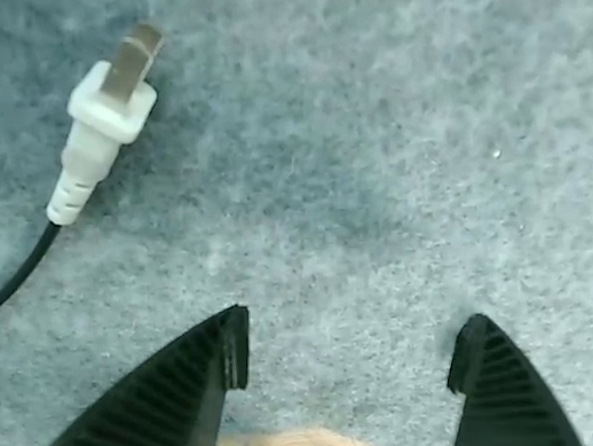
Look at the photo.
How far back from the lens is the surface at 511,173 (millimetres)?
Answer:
About 128 mm.
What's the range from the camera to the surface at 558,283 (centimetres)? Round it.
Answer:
Approximately 14 cm.
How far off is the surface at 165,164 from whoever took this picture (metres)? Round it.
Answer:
Roughly 0.13 m from the viewpoint.
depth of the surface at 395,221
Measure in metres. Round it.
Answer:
Estimated at 0.13 m.
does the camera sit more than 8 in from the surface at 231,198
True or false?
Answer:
False.
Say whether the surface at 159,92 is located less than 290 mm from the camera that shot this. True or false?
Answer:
True.
